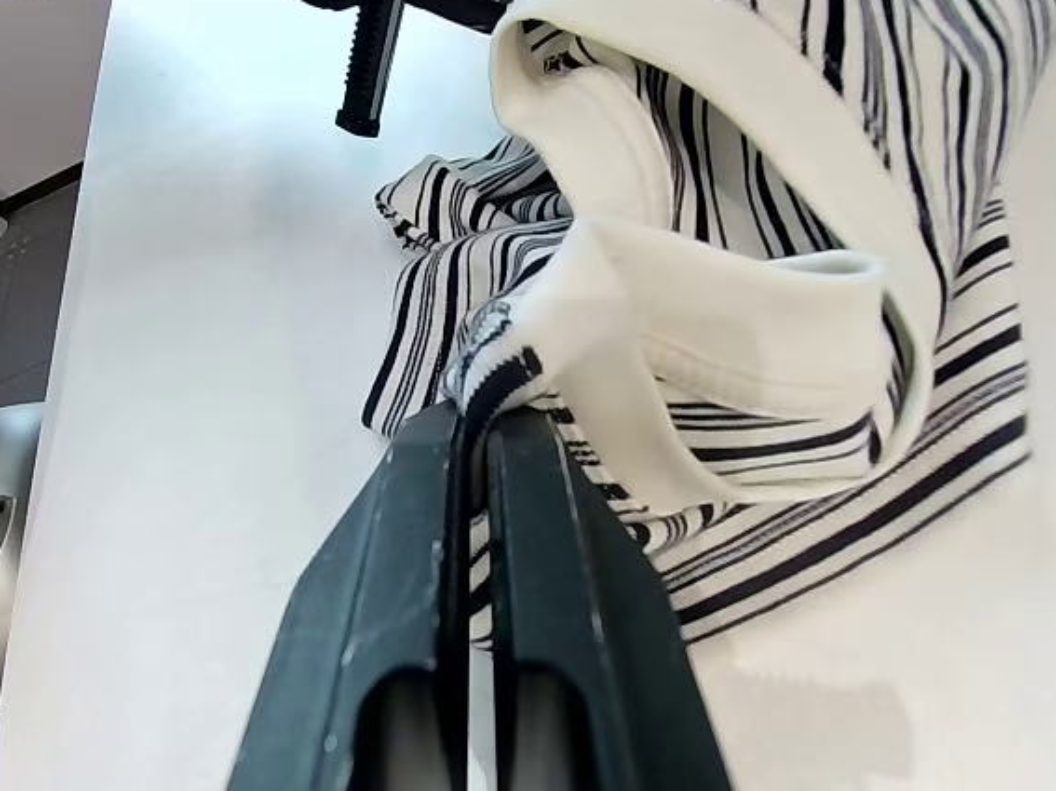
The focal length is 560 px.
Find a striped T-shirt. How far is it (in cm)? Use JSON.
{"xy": [684, 168], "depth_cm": 12.4}
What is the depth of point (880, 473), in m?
0.118
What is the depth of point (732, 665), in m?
0.129
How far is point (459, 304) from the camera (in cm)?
18.2
